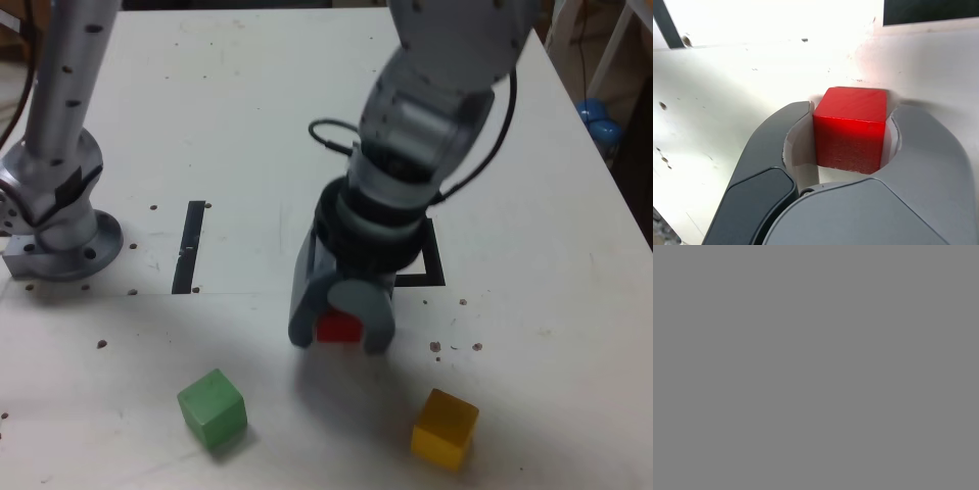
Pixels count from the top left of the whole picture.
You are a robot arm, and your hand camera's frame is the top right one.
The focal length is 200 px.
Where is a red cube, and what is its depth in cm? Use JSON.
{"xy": [851, 127], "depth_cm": 11.0}
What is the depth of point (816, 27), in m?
0.133
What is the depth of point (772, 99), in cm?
17.7
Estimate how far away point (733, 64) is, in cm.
17.0
